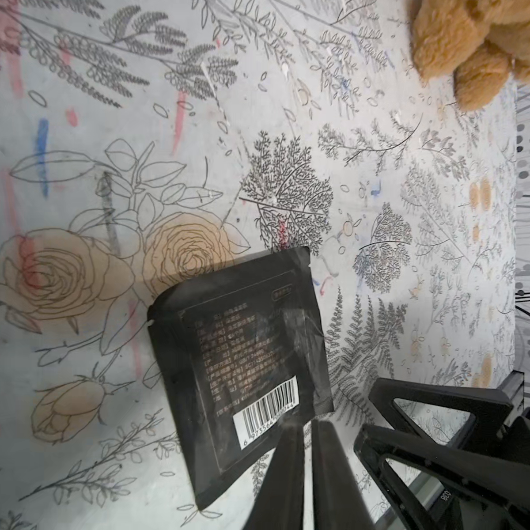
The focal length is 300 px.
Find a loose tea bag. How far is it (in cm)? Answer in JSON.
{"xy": [241, 350], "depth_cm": 12.9}
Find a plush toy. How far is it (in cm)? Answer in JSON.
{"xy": [471, 40], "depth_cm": 21.7}
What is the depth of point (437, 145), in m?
0.270
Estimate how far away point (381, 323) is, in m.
0.218
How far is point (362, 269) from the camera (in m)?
0.200
